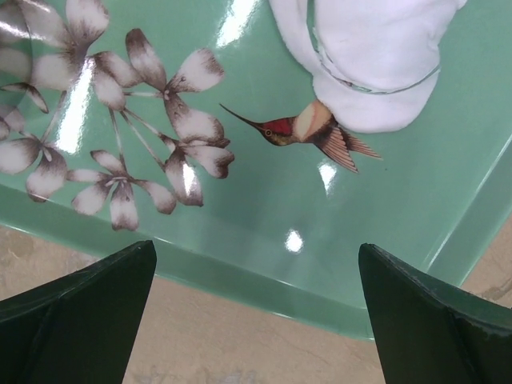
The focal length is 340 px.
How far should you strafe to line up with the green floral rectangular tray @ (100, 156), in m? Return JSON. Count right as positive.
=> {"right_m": -0.076}
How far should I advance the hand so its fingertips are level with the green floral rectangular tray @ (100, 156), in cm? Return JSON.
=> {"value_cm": 4.4}
